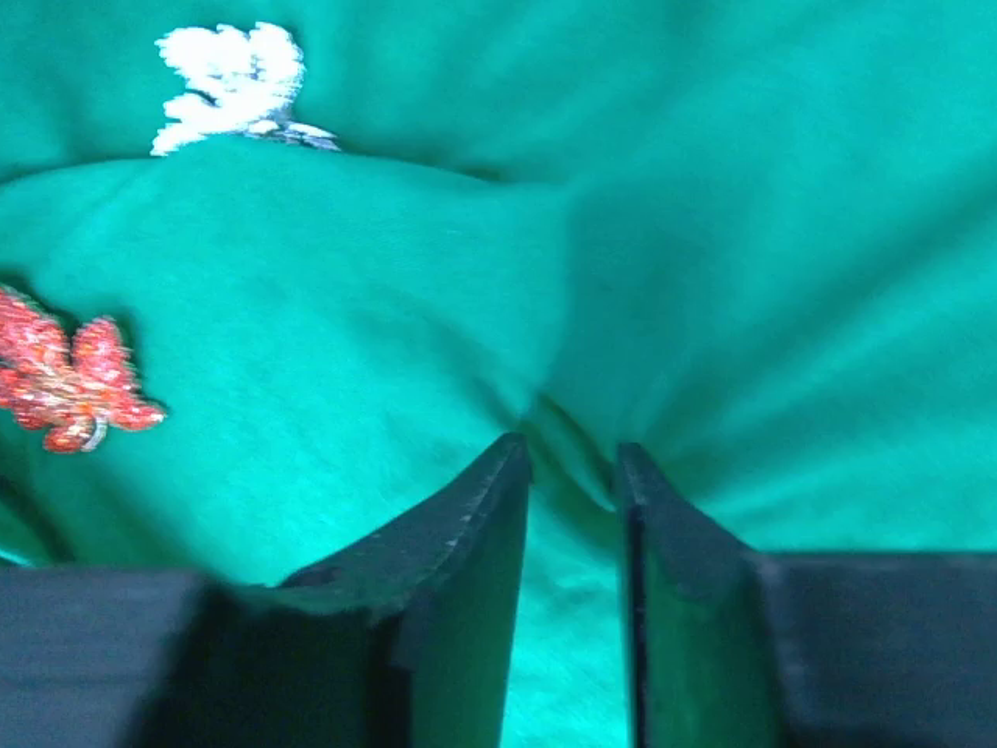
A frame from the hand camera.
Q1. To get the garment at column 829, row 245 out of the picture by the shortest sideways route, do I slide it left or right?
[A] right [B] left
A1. A

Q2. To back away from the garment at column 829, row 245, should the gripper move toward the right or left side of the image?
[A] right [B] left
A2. B

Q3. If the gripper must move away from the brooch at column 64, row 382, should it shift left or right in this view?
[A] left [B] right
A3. B

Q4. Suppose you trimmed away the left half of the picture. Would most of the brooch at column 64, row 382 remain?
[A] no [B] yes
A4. A

